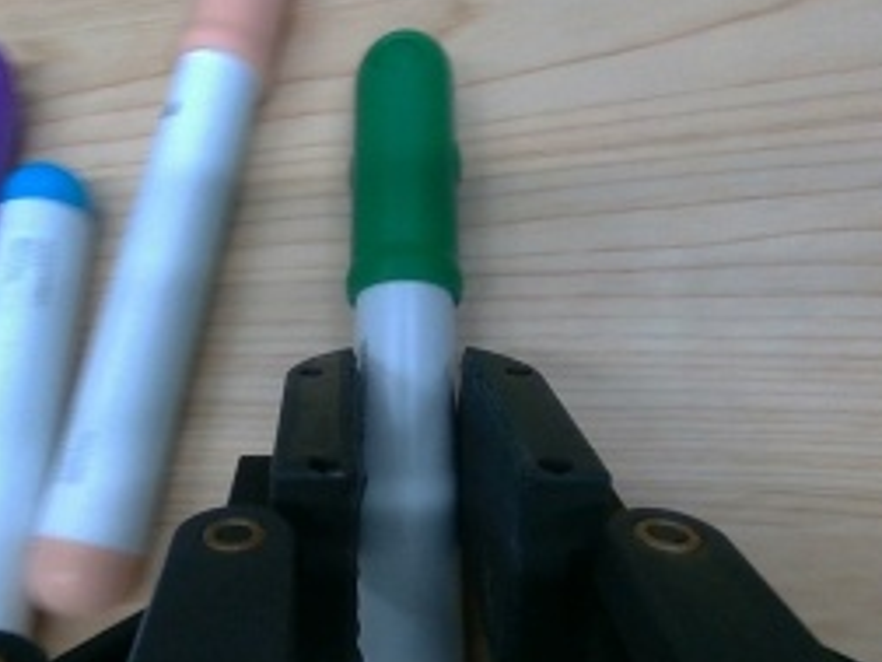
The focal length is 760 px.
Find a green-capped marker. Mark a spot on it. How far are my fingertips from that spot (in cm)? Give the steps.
Where the fingertips would meet: at (391, 429), depth ~ 11.2 cm
Green-capped marker: at (407, 159), depth ~ 9.9 cm
Forward = object depth - fingertip depth = 9.9 - 11.2 = -1.3 cm
Right of the fingertips ~ 0.1 cm
Down from the fingertips ~ -3.6 cm
Distance = sqrt(forward**2 + right**2 + down**2) = sqrt((-1.3)**2 + 0.1**2 + (-3.6)**2) = 3.8 cm
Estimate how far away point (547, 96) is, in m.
0.13
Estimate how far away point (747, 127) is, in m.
0.12
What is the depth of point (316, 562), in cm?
7.5
